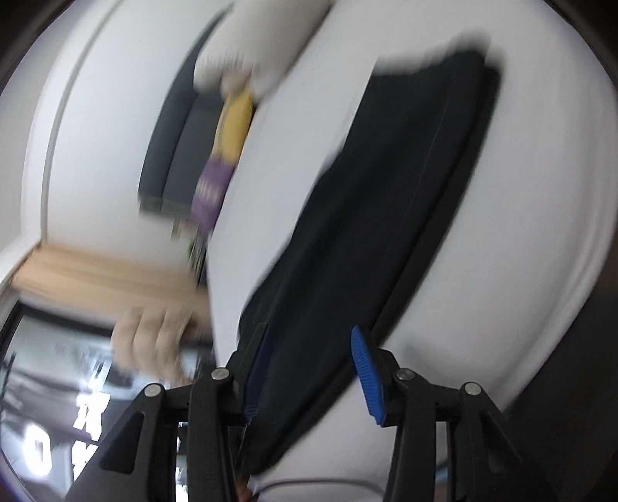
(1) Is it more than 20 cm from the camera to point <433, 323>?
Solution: no
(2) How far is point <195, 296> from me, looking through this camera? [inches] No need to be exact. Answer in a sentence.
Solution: From the viewpoint of this photo, point <195, 296> is 73 in away.
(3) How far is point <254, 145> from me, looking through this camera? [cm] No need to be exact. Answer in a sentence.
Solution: The distance from the camera to point <254, 145> is 84 cm.
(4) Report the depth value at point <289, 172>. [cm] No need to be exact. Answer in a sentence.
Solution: The distance between the lens and point <289, 172> is 47 cm.
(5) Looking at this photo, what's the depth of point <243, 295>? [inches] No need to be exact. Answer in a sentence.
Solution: From where the picture was taken, point <243, 295> is about 22 in away.
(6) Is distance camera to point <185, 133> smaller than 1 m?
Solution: no
